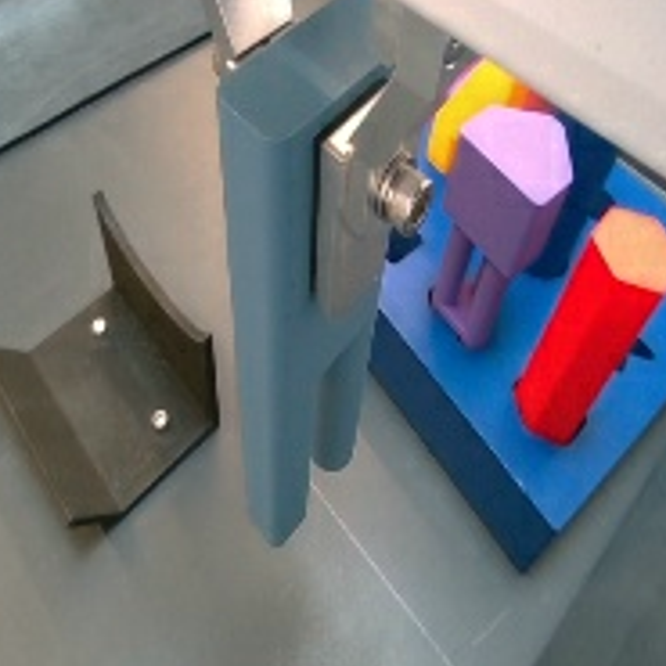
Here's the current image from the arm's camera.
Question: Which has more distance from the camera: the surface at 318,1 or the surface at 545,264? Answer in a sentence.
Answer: The surface at 318,1 lies farther out.

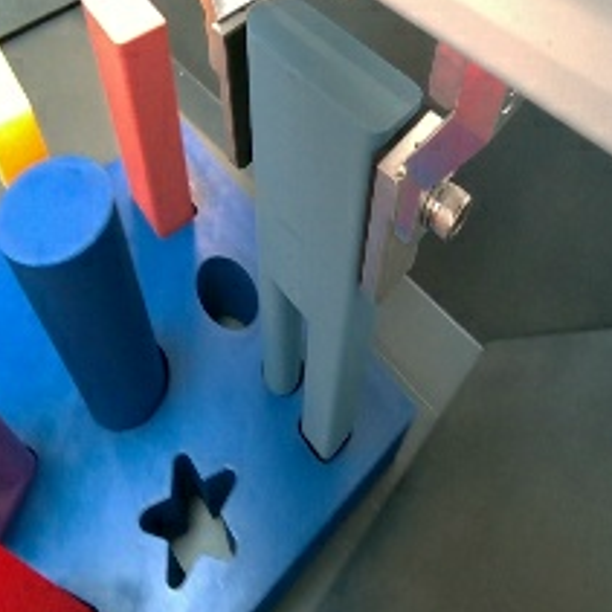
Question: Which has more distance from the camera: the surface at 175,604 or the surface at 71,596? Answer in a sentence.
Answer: The surface at 175,604 lies farther out.

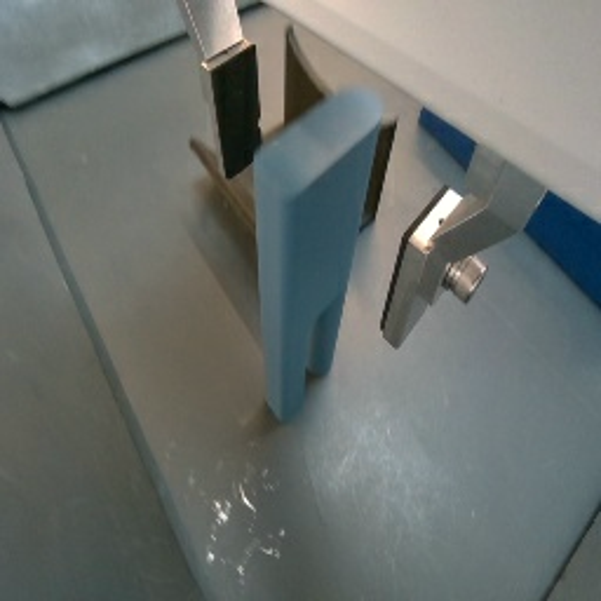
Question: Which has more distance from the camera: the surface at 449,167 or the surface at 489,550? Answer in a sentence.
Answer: The surface at 449,167 lies farther out.

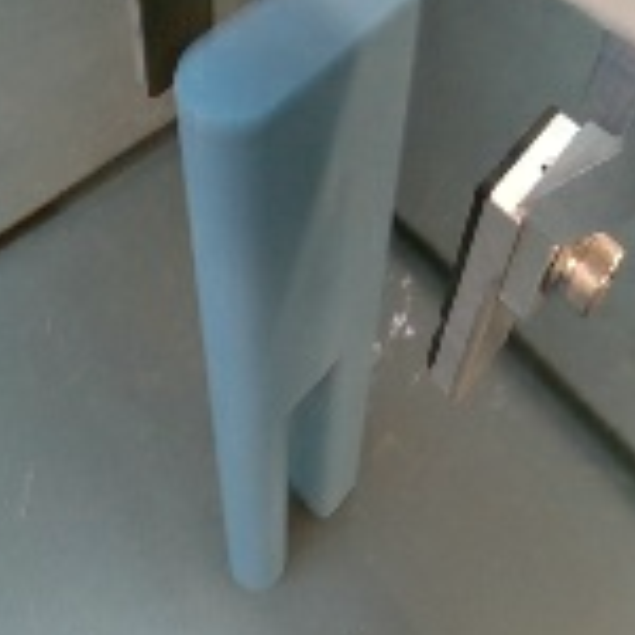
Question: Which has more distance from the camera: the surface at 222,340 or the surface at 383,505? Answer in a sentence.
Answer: The surface at 383,505 lies farther out.

